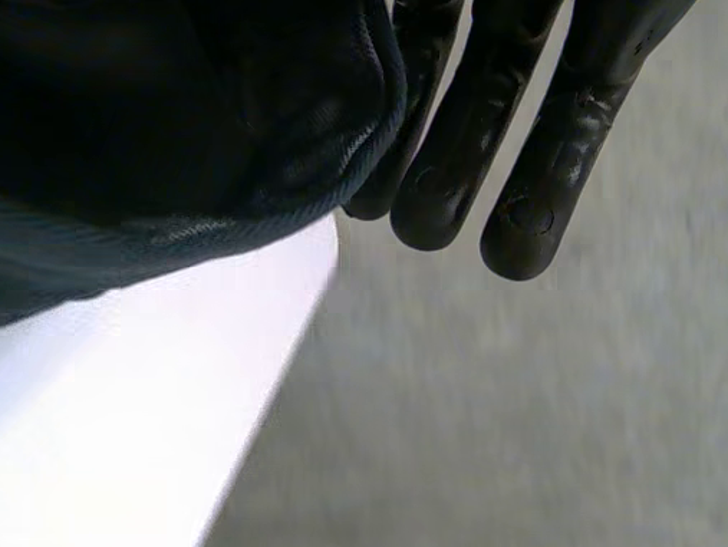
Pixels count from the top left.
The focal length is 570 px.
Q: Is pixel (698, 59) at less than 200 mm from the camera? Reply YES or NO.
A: NO
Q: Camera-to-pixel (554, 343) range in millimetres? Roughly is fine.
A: around 696 mm
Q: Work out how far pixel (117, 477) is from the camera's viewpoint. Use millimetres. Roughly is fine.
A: around 321 mm
